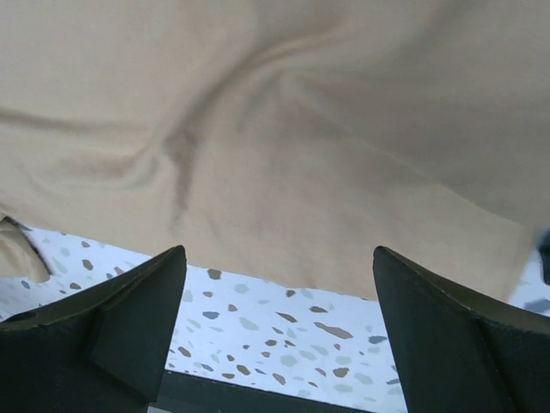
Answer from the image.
**Question:** Compute the norm of the vector from point (x=78, y=354) to point (x=317, y=360). Report lengths in cm. A rough figure will do. Tell me briefly.
**Answer:** I get 27 centimetres.

**Question:** Compute the norm of the vector from point (x=442, y=313) to point (x=211, y=156). Report lengths in cm. A rough figure will do. Tell me briefly.
**Answer:** I get 16 centimetres.

**Question:** Compute the norm of the vector from point (x=343, y=77) to point (x=412, y=328). Report lengths in cm. A rough figure will do. Tell me briefly.
**Answer:** I get 11 centimetres.

**Question:** I'd like the distance from the camera to point (x=412, y=328). Report lengths in cm. A rough figure will do. Tell me briefly.
**Answer:** It's about 10 centimetres away.

**Question:** What's the camera depth reading for point (x=442, y=313)? Report lengths in cm. A rough figure will do. Tell me briefly.
**Answer:** Looks like 9 centimetres.

**Question:** Point (x=317, y=360) or point (x=78, y=354): which one is nearer the camera? Tell me briefly.
**Answer:** Point (x=78, y=354).

**Question:** How do point (x=211, y=156) and point (x=278, y=83) compare, which is closer to the camera? Tell me briefly.
**Answer:** Point (x=278, y=83) is closer.

